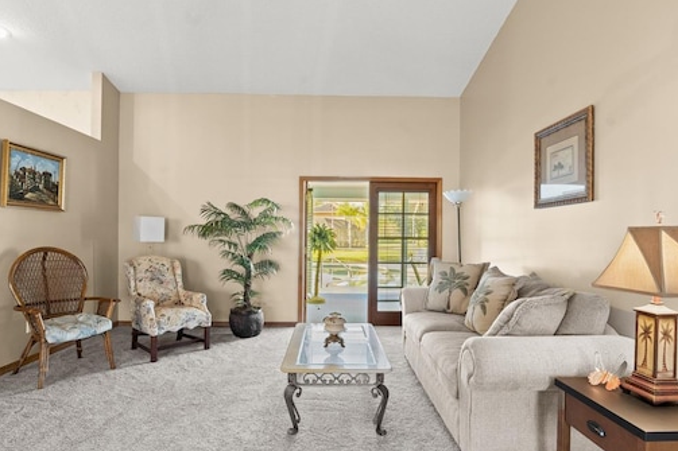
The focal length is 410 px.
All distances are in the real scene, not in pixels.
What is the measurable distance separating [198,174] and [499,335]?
4.36 meters

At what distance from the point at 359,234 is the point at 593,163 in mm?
7328

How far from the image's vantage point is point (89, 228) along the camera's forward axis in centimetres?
480

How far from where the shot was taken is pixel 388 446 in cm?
230

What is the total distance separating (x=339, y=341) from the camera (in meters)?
2.85

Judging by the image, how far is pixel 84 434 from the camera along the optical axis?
2425 mm

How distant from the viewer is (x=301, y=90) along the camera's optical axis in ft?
17.7

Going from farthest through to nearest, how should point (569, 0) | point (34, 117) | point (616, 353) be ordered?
1. point (34, 117)
2. point (569, 0)
3. point (616, 353)

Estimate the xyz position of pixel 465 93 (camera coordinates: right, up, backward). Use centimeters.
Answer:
(162, 168, -533)

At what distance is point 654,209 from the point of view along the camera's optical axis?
2.22 m

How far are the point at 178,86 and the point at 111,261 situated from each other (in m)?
2.39

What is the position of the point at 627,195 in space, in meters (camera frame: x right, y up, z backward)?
(1.69, 0.17, -2.43)

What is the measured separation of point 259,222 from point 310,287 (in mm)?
4053

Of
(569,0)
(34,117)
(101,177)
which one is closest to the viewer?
(569,0)

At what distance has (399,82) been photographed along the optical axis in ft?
17.0

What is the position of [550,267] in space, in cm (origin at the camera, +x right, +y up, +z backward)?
(165, -33, -321)

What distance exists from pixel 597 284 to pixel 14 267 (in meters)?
4.16

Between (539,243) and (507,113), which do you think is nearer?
(539,243)

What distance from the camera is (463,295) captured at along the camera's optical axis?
3669mm

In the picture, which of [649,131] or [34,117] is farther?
[34,117]

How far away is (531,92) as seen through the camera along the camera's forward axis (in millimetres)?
3585

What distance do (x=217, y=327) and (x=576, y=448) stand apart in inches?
168

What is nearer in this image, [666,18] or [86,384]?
[666,18]
